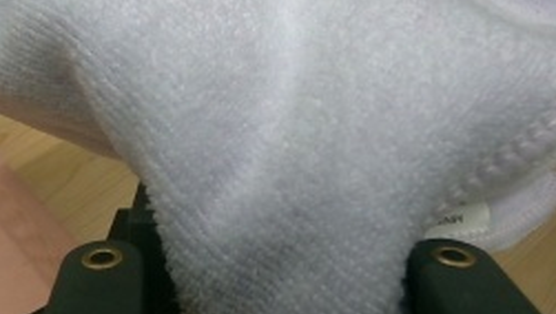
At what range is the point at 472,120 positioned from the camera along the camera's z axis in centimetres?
8.8

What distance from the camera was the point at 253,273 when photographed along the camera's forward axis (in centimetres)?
7.6

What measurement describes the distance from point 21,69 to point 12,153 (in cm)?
23.8

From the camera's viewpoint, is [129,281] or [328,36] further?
[328,36]

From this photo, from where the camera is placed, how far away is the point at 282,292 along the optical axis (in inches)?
3.00

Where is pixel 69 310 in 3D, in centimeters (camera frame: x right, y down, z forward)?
(-2.7, 2.0, 5.9)

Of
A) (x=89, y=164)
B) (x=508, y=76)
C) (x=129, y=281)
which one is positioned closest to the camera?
(x=129, y=281)

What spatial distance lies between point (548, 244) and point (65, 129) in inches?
10.09

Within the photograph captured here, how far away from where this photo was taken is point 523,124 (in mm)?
92

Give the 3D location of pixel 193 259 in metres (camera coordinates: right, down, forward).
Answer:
(-0.014, 0.017, 0.076)

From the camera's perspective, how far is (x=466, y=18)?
9.4 centimetres

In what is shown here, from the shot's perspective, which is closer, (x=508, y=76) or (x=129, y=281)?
(x=129, y=281)

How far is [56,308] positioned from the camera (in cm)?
6.0

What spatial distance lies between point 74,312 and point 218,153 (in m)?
0.034

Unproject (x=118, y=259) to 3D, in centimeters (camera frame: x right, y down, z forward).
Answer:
(-2.5, 1.6, 7.3)

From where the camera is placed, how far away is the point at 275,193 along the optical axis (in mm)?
77

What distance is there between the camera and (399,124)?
8.5 cm

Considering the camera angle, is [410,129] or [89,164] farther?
[89,164]

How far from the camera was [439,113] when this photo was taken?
0.086 m

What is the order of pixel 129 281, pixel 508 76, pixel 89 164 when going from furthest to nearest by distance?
pixel 89 164, pixel 508 76, pixel 129 281

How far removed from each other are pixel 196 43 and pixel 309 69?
0.020 metres

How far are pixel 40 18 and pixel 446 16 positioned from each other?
0.244ft
